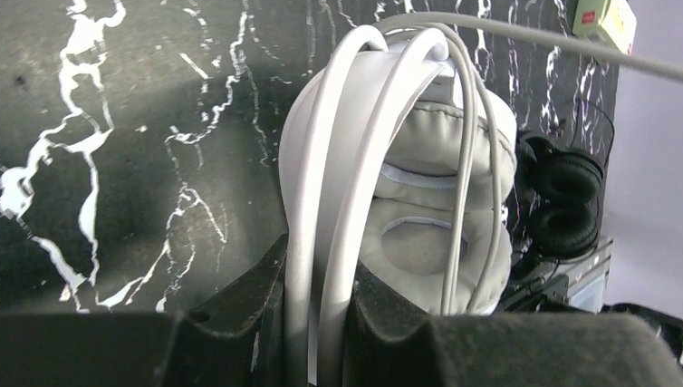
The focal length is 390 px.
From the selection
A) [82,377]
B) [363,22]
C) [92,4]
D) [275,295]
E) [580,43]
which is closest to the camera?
[82,377]

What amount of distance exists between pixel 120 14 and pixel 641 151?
73.8cm

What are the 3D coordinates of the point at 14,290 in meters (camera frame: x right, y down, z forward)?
(-0.139, 0.041, 0.156)

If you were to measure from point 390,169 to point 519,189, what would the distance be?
0.30 meters

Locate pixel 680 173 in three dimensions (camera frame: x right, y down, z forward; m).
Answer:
(0.507, -0.030, 0.609)

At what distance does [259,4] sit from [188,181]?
0.10m

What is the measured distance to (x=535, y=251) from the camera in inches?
18.36

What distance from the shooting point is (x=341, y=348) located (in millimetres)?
92

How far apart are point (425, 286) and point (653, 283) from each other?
66.1 centimetres

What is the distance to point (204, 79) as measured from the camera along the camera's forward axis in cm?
20.0

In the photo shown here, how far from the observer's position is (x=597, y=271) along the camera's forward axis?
67.7 cm

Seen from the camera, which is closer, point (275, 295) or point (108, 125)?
point (275, 295)

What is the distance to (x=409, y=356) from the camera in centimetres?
4.2

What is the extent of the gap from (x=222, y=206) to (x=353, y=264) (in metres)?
0.14

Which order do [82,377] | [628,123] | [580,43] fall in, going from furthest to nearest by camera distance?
[628,123], [580,43], [82,377]

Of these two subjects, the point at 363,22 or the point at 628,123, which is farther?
the point at 628,123

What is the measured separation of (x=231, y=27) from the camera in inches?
8.12

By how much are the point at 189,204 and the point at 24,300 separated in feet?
0.27

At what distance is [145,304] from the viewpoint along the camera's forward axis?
193mm

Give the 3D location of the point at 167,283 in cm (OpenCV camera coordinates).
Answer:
(-9.2, 4.7, 19.9)

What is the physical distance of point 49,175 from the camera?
6.30 inches

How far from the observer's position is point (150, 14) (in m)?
0.18

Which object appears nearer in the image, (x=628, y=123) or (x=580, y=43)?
(x=580, y=43)
